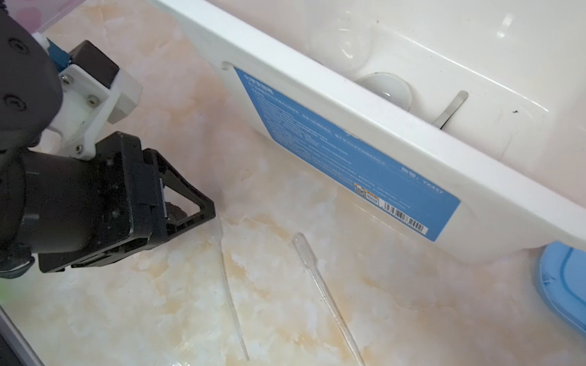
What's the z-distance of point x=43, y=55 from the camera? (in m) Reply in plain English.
I'd say 0.164m.
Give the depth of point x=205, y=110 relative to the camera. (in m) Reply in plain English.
About 0.400m.
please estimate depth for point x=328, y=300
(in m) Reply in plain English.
Maybe 0.285m.
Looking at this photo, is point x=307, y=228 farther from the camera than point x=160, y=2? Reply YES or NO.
YES.
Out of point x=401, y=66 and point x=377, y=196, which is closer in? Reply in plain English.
Going with point x=377, y=196.
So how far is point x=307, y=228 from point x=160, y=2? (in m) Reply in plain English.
Somewhere around 0.193m.
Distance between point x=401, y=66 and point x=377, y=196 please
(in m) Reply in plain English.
Roughly 0.171m.
